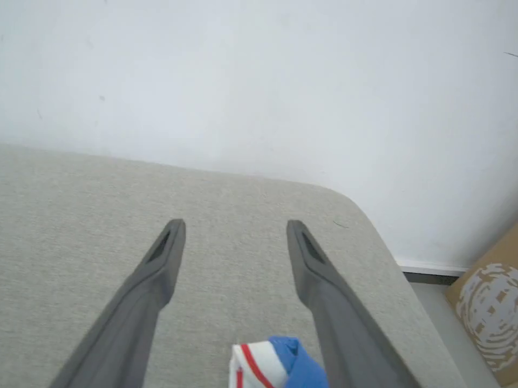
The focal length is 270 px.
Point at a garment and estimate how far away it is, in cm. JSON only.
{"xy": [272, 364], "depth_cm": 15.4}
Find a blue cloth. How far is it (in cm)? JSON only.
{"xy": [306, 372], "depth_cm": 15.1}
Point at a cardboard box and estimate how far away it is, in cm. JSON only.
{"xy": [515, 298], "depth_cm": 55.7}
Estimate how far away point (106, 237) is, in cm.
25.3
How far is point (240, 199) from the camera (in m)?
0.356
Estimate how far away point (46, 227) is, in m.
0.250
